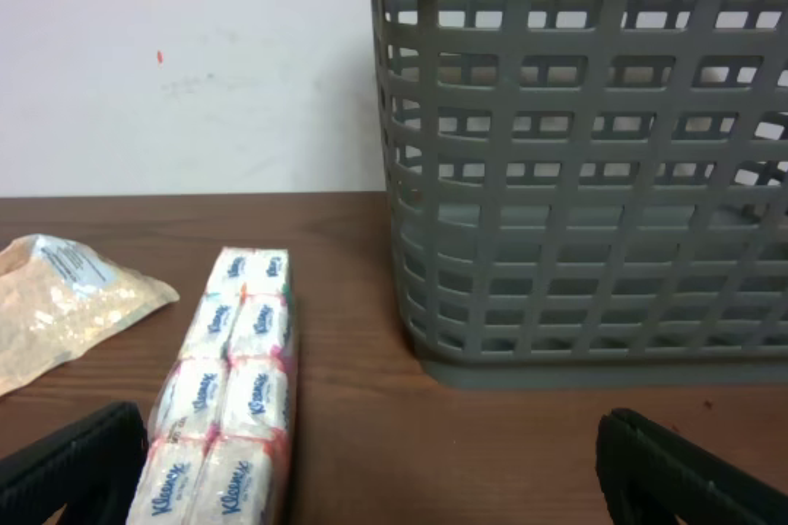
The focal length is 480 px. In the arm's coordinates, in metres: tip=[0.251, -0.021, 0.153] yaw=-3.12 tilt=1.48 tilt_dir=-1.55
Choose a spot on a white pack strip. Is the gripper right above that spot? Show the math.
White pack strip: at (237, 479)
Spot straight below the gripper: below the picture
Offset right in the picture ≈ -0.055 m
Offset up in the picture ≈ 0.057 m
Picture right, in the arm's axes = (cos(yaw), sin(yaw)) = (cos(-3.12), sin(-3.12)) = (-1.000, -0.022)
Picture up, in the arm's axes = (-sin(yaw), cos(yaw)) = (0.022, -1.000)
Move = offset right · picture right + offset up · picture up = -0.055 · (-1.000, -0.022) + 0.057 · (0.022, -1.000) = (0.056, -0.056) m
Goal = tip + move = (0.251, -0.021) + (0.056, -0.056) = (0.307, -0.077) m
Length of the move = √(0.056² + (-0.056)²) = 0.079 m
Lined up (within 0.02 m)? 0.079 ≥ 0.02, so no
